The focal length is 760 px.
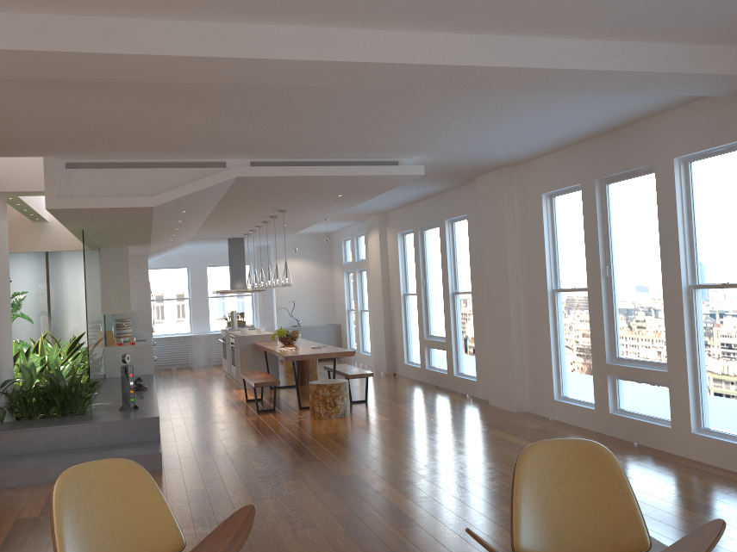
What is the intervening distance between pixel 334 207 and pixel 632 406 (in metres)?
4.62

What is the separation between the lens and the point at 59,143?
233 inches

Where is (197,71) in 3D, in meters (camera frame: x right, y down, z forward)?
(-0.89, -1.07, 3.98)

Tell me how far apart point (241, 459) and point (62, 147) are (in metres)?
3.04

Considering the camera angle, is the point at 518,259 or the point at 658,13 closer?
the point at 658,13

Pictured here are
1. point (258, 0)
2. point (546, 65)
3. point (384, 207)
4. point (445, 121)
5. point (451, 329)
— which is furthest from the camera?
point (384, 207)

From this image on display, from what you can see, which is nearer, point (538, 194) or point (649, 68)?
point (649, 68)

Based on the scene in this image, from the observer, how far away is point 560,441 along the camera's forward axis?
3.38m

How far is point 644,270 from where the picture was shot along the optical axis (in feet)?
21.2

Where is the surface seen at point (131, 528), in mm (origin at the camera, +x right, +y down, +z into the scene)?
(-1040, 1108, 3370)

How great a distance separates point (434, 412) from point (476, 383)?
1.20 metres

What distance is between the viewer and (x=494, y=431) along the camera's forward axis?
7.45 meters

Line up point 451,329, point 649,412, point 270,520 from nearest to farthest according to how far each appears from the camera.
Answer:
1. point 270,520
2. point 649,412
3. point 451,329

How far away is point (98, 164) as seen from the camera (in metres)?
6.72

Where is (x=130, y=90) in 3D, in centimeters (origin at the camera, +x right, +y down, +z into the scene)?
(-142, -111, 456)

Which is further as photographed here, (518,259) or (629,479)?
(518,259)

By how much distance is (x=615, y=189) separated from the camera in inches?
267

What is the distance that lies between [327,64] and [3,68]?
1.60 m

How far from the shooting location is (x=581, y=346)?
7458 mm

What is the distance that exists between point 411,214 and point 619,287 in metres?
5.28

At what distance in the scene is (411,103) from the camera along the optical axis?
5254 millimetres

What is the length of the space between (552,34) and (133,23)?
2.22 m

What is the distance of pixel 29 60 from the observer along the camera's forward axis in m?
3.65
